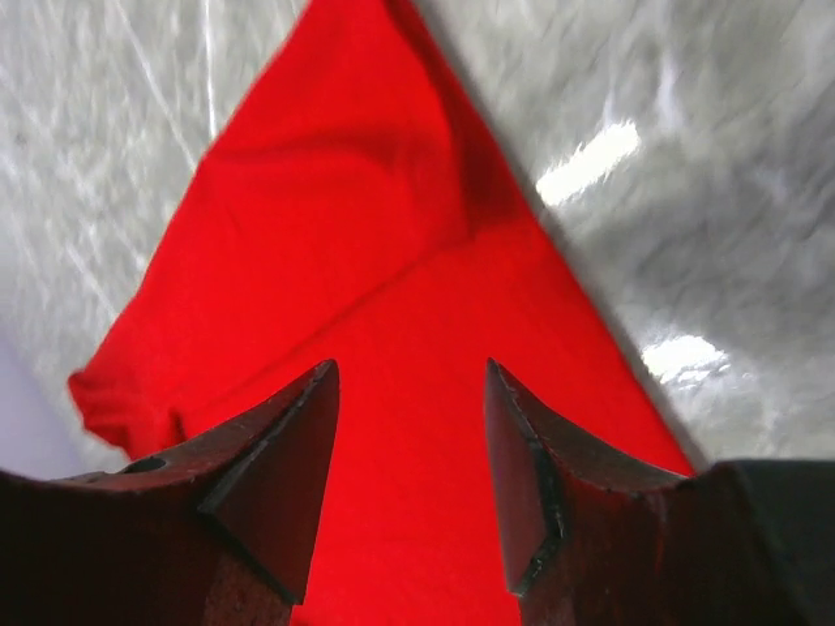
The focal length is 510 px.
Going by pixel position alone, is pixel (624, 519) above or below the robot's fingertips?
In the camera image, pixel (624, 519) is below the robot's fingertips.

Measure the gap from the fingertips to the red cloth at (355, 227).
It measures 89 mm.

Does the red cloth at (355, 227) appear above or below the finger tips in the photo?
In the photo, the red cloth at (355, 227) is above the finger tips.

